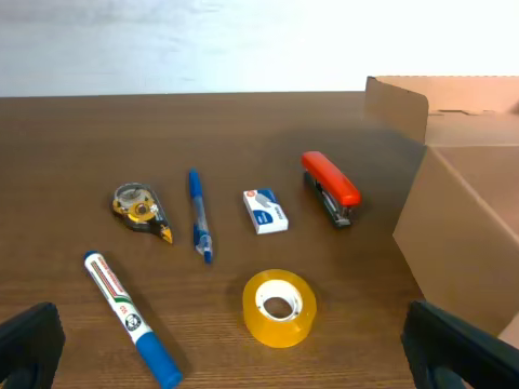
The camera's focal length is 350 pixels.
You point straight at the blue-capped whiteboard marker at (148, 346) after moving 6 cm to the left and 12 cm down.
